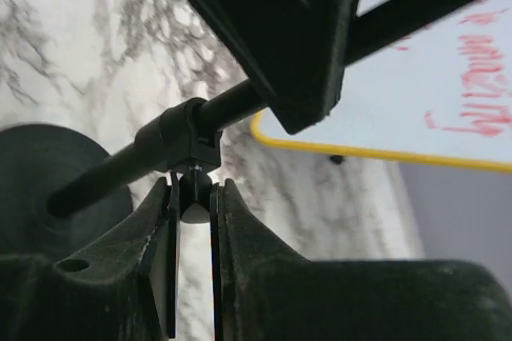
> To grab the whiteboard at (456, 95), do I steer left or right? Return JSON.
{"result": "right"}
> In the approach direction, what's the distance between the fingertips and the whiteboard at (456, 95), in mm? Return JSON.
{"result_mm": 179}
